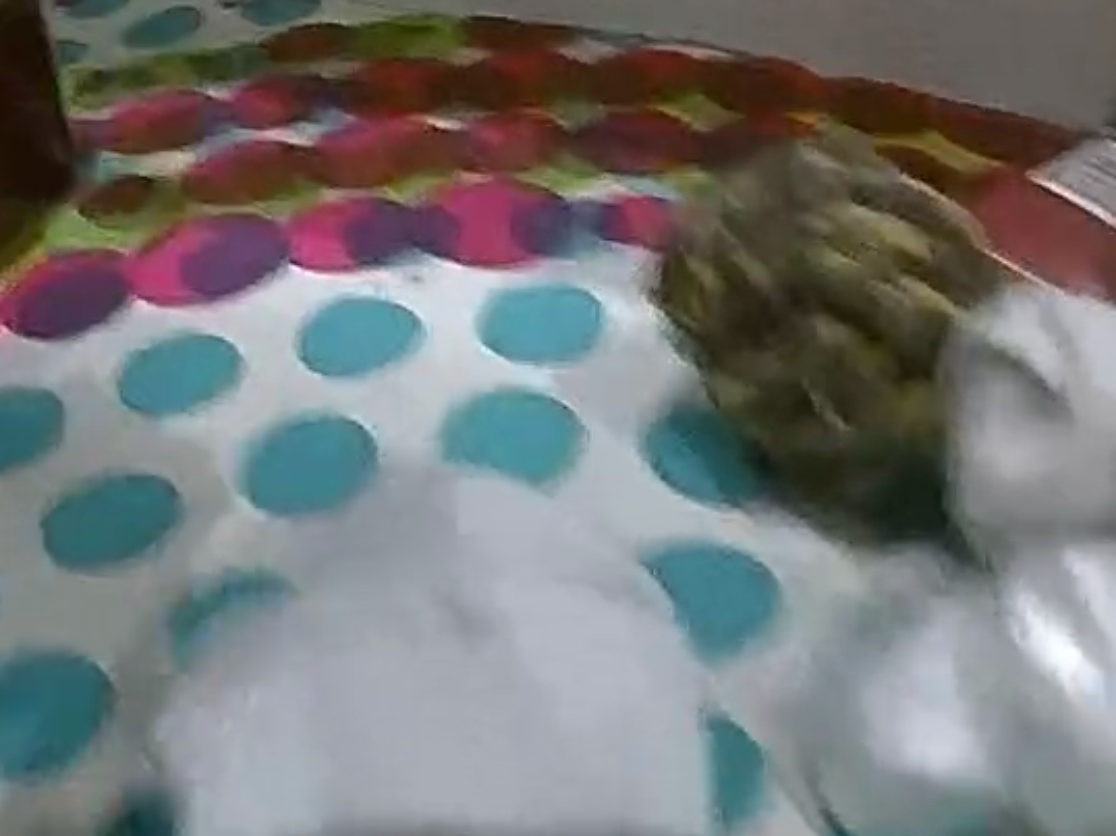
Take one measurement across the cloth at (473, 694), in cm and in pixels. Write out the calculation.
Actual span ≈ 6.0 cm
Edges: (156, 742), (694, 661)
Span in the image = √((694 − 156)² + (742 − 661)²) = 544 px
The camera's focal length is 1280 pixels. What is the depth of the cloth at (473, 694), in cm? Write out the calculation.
Depth = focal length × actual span ÷ span in the image = 1280 × 6.0 ÷ 544 = 14.1 cm
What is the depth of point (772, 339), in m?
0.185
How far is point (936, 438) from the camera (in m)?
0.181
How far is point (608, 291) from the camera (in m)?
0.244
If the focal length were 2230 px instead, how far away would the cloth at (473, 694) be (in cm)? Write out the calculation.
Depth = focal length × actual span ÷ span in the image = 2230 × 6.0 ÷ 544 = 24.6 cm
